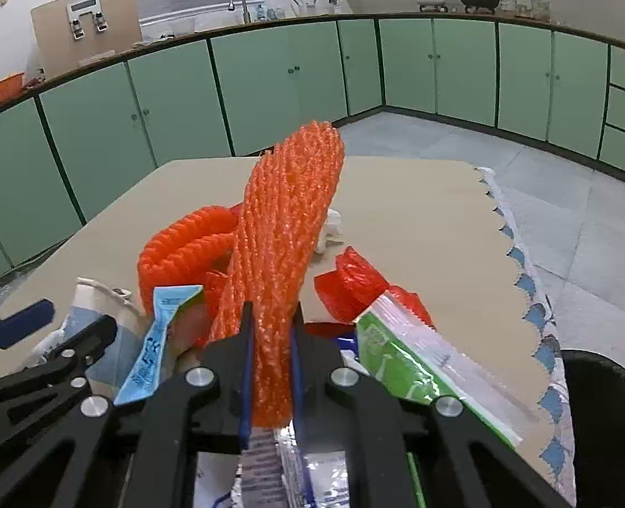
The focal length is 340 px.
Of the green snack bag at pixel <414, 366> and the point at <228, 22>, which is a longer way from the camera?
The point at <228, 22>
which one is more distant the point at <355, 80> or the point at <44, 14>
The point at <355, 80>
Estimate depth: the point at <161, 133>.
56.0 in
